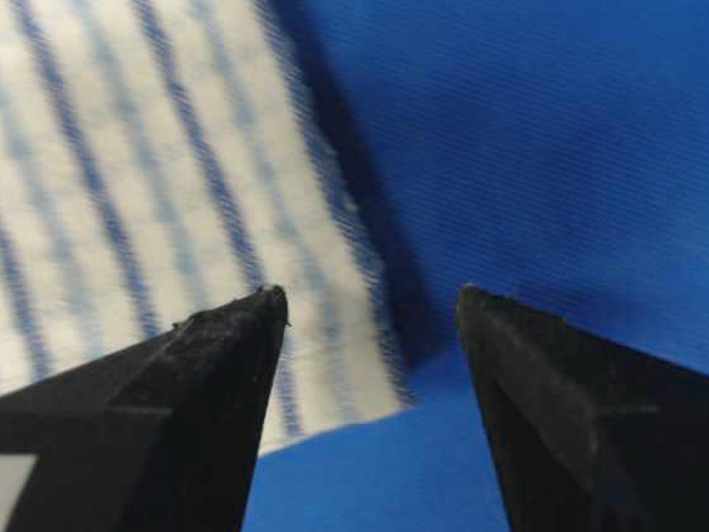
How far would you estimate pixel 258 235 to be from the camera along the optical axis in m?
0.177

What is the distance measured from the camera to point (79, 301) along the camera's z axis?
7.14 inches

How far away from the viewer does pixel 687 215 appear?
0.178 m

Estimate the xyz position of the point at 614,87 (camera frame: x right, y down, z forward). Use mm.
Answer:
(56, -39, 177)

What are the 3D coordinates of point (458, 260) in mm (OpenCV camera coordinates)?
(23, -1, 184)

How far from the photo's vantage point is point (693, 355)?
182mm

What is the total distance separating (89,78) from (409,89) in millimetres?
69

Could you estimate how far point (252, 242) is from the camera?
0.581 ft

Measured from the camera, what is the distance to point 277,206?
17.6cm

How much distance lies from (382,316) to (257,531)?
0.062m

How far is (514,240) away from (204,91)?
7.5cm

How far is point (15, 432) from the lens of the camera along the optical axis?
83mm

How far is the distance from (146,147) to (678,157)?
115mm

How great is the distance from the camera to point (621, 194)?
0.179m

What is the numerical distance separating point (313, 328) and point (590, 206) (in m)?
0.066

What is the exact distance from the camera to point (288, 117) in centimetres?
17.3

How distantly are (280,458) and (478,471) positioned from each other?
0.046 m

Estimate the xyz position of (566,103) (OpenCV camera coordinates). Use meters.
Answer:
(0.046, -0.035, 0.178)
